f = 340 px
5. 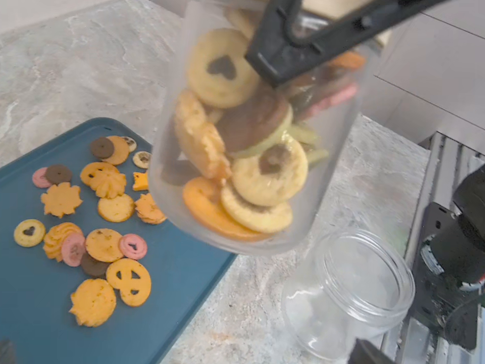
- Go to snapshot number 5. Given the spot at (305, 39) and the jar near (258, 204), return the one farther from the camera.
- Between the jar near (258, 204) and the spot at (305, 39), the one that lies farther from the camera is the jar near (258, 204).
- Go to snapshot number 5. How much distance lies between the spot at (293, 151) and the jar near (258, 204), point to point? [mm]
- The segment joining the spot at (293, 151) and the jar near (258, 204) has a length of 25 mm.
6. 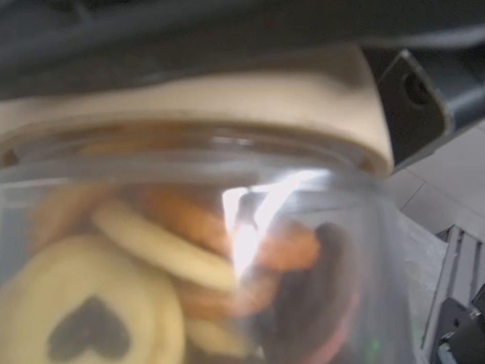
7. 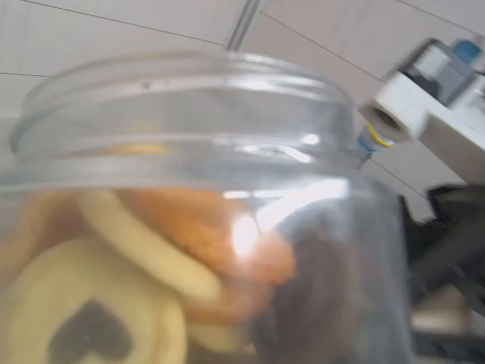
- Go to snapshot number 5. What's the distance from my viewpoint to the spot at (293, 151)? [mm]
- The z-distance from the camera to the spot at (293, 151) is 146 mm.
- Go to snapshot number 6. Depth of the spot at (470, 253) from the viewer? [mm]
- The spot at (470, 253) lies at roughly 667 mm from the camera.
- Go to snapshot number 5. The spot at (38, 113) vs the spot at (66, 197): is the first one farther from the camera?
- yes
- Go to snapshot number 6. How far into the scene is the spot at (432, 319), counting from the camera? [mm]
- The spot at (432, 319) has a depth from the camera of 512 mm.
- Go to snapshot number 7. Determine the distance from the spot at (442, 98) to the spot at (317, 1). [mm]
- The spot at (317, 1) lies at a distance from the spot at (442, 98) of about 658 mm.
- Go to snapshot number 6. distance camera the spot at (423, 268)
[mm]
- The range from the camera to the spot at (423, 268) is 594 mm.
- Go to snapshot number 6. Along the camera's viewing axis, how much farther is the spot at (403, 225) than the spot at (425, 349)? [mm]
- Subtracting the depth of the spot at (425, 349) from that of the spot at (403, 225) gives 195 mm.
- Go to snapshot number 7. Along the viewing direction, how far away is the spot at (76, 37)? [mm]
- Seen from the camera, the spot at (76, 37) lies at a depth of 576 mm.
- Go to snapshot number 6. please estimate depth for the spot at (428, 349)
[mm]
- The spot at (428, 349) is at a depth of 462 mm.
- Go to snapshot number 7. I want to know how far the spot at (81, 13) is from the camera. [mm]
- Seen from the camera, the spot at (81, 13) lies at a depth of 556 mm.
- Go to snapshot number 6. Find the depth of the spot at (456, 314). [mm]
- Measured from the camera, the spot at (456, 314) is 521 mm away.
